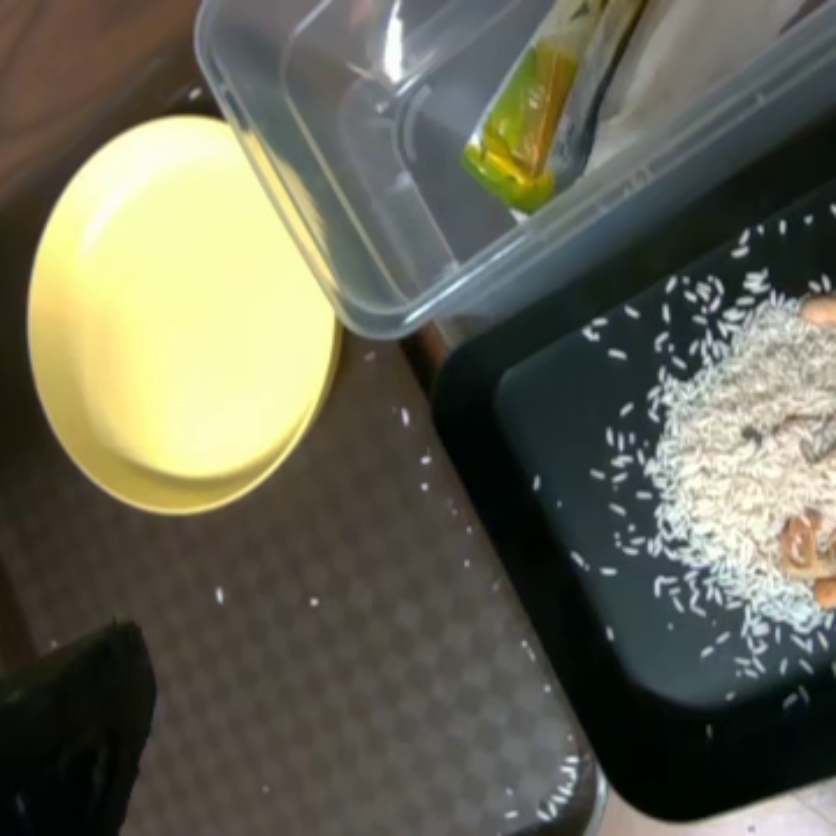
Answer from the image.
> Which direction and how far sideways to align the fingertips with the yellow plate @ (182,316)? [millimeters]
166 millimeters left, approximately.
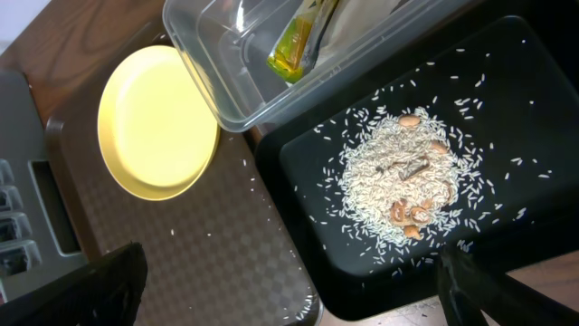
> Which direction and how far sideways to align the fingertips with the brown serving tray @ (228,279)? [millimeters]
69 millimeters left, approximately.
